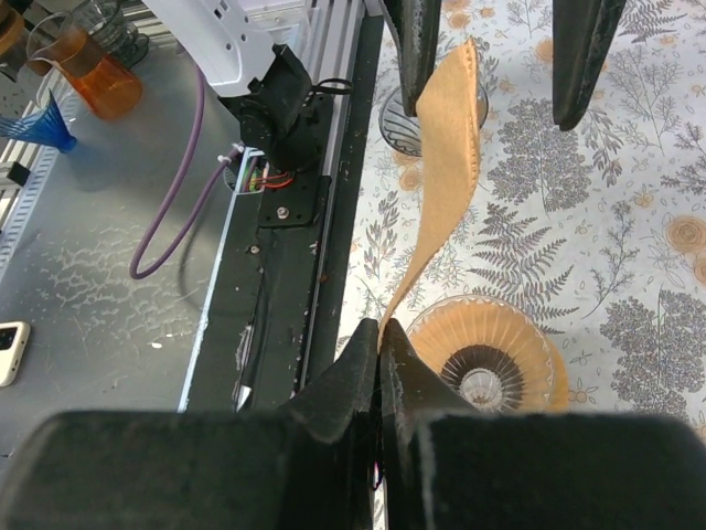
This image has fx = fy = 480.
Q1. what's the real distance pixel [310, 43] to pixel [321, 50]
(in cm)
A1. ~2.6 cm

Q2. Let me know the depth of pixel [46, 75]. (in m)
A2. ~0.807 m

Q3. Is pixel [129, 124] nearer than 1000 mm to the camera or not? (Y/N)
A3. Y

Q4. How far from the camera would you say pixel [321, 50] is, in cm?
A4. ~68.8 cm

